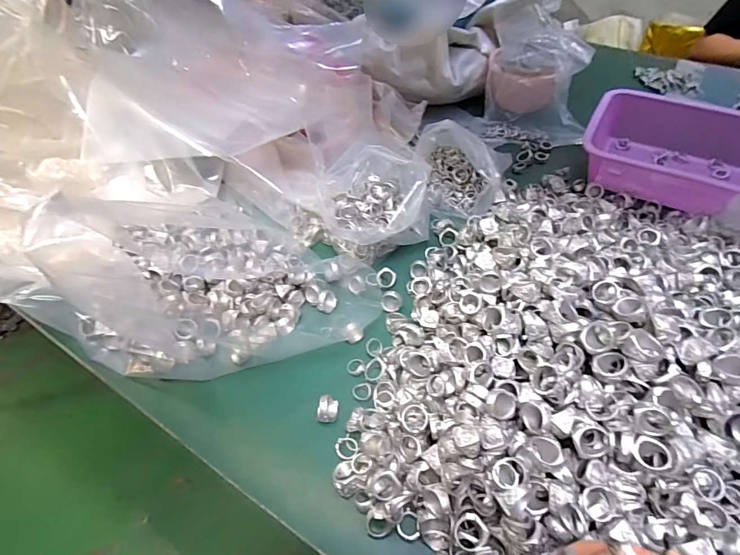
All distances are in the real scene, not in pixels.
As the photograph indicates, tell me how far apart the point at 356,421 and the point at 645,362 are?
0.871ft

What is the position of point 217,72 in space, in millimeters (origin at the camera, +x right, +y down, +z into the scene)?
(-259, -349, 728)

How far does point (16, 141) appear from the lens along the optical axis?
0.687m

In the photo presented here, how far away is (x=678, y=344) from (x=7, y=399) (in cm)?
161.5

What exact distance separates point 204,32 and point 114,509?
1.079 m

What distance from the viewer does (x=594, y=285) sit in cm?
41.7

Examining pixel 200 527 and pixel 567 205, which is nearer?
pixel 567 205

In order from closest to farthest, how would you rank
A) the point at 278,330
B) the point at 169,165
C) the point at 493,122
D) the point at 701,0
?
the point at 278,330, the point at 169,165, the point at 493,122, the point at 701,0

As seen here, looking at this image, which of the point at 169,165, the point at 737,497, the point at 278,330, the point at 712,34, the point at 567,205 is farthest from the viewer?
the point at 712,34

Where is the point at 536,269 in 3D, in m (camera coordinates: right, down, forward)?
(0.173, -0.008, 0.446)

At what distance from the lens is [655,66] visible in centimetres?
96.9

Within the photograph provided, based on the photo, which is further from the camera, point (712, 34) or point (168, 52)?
point (712, 34)

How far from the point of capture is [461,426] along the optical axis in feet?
1.227

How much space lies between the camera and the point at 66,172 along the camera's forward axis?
608 millimetres

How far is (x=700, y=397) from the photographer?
335mm

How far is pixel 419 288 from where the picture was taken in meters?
0.561

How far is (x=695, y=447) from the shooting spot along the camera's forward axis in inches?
12.55

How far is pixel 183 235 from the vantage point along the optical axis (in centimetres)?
59.2

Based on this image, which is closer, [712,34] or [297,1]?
[297,1]

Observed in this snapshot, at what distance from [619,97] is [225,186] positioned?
2.300 ft

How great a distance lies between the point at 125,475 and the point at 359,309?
2.852 feet

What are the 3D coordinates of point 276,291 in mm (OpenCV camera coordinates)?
(-121, 19, 556)

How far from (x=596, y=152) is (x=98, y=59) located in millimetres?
821
